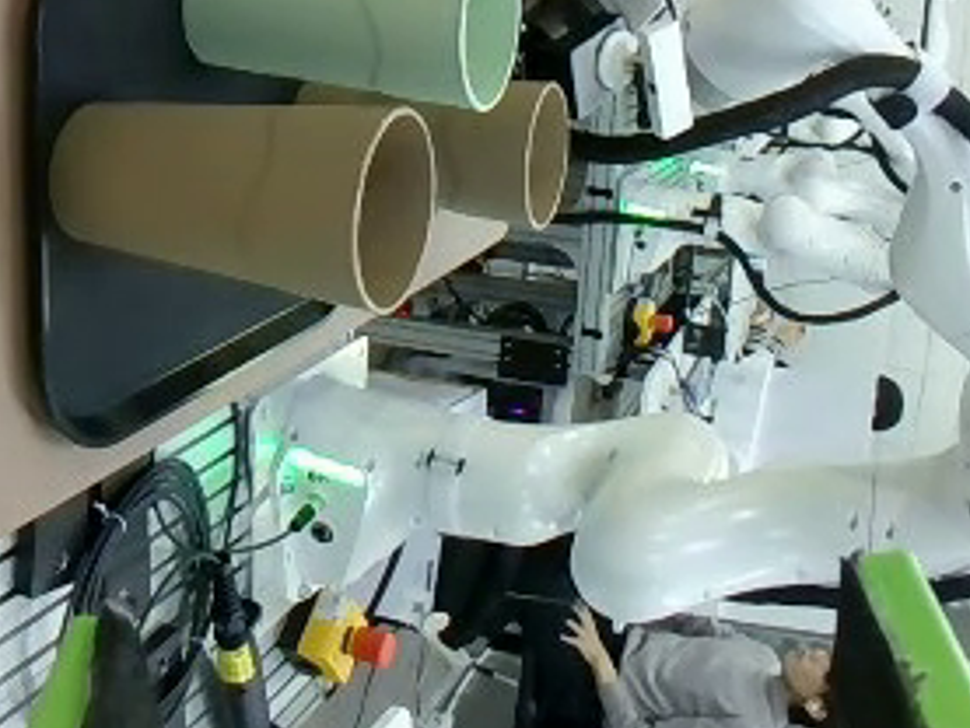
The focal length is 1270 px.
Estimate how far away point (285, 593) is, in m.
1.14
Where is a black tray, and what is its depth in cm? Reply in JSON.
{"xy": [134, 334], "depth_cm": 64.1}
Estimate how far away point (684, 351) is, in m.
2.86
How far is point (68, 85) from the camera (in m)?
0.56
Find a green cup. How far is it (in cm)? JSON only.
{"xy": [404, 19], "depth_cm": 58.4}
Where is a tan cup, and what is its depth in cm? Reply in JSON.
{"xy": [295, 201], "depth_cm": 49.9}
